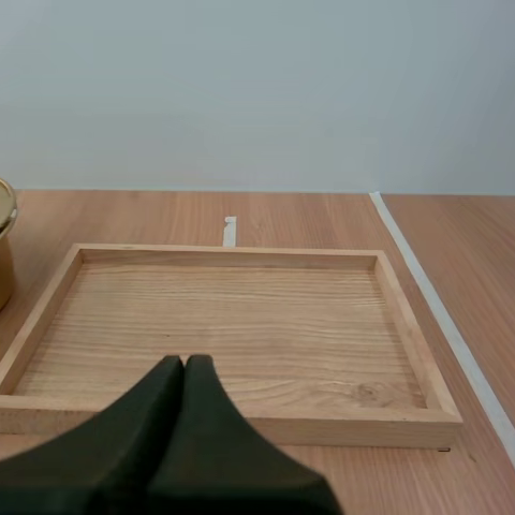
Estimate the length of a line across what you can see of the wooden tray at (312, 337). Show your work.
Actual size ≈ 26.0 cm
Opposite edges: (15, 339), (430, 349)
Size in pixels = √((430 − 15)² + (349 − 339)²) = 415 px
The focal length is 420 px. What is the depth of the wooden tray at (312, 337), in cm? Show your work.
Distance = focal length × actual size / size in pixels = 420 × 26.0 / 415 = 26.3 cm
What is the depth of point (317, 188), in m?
0.476
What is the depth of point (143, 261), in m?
0.349
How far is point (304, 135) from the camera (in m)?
0.439
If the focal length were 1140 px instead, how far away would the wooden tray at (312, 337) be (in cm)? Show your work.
Distance = focal length × actual size / size in pixels = 1140 × 26.0 / 415 = 71.4 cm
